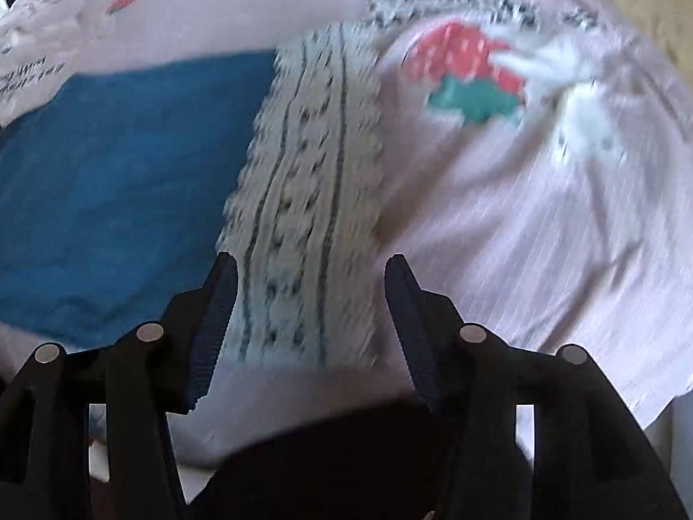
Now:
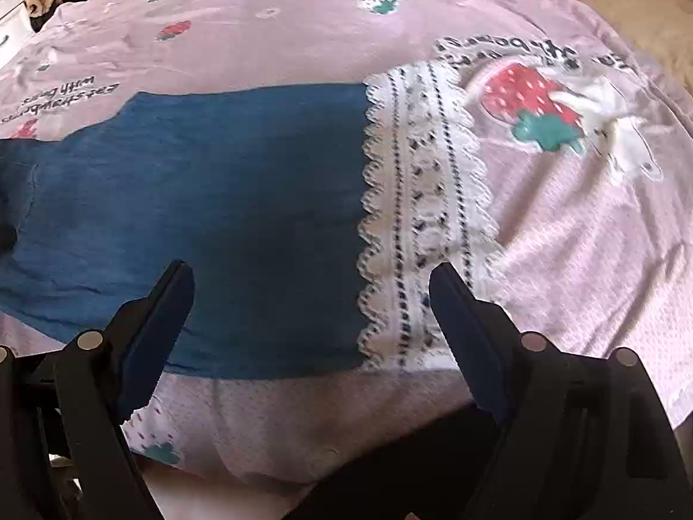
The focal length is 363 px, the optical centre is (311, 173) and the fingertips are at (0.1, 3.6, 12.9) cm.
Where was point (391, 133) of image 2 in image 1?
[287, 103]
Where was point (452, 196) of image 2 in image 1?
[329, 174]
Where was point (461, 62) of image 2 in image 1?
[392, 21]
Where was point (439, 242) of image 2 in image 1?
[301, 225]
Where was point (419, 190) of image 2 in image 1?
[296, 166]
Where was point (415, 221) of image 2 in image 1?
[281, 200]
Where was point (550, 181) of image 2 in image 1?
[467, 159]
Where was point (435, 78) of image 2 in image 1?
[345, 41]
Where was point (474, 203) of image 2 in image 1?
[355, 183]
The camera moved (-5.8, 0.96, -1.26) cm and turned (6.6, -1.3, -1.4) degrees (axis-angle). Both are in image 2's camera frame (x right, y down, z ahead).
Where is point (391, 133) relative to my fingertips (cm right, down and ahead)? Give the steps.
Same point in image 1: (287, 103)
Lens distortion: small
Corrected for the turn = (287, 103) rotated by (-6.6, 1.3, 1.4) degrees = (297, 145)
Shift in x = 297 - 391 = -94 px
Pixels from centre = 297 - 311 = -14 px
Depth = (focal length * move right - pixels from centre * move ahead) / shift = (363 * (-5.8) - (-14) * (-1.26)) / (-94) = (-2105.4 - 17.64) / (-94) = -2123.04 / (-94) = 22.6 cm
Right of the camera = (x - centre x) * depth / focal length = (391 - 311) * 22.6 / 363 = 5.0 cm
Down from the camera = (y - centre y) * depth / focal length = (133 - 173) * 22.6 / 363 = -2.5 cm
From the fingertips = (right, down, depth) - fingertips = (5.0, -2.5, 22.6) - (0.1, 3.6, 12.9) = (4.9, -6.1, 9.7) cm
Is that point where the fingertips would close? no
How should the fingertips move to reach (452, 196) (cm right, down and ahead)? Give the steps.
Same point in image 1: (329, 174)
Lens distortion: small
Corrected for the turn = (329, 174) rotated by (-6.6, 1.3, 1.4) degrees = (337, 217)
Shift in x = 337 - 452 = -115 px
Pixels from centre = 337 - 311 = 26 px
Depth = (focal length * move right - pixels from centre * move ahead) / shift = (363 * (-5.8) - 26 * (-1.26)) / (-115) = (-2105.4 - (-32.76)) / (-115) = -2072.64 / (-115) = 18.0 cm
Right of the camera ~ 7.4 cm
Down from the camera ~ 1.2 cm
From the fingertips = (right, down, depth) - fingertips = (7.4, 1.2, 18.0) - (0.1, 3.6, 12.9) = (7.3, -2.4, 5.1) cm
Is that point where the fingertips would close? no
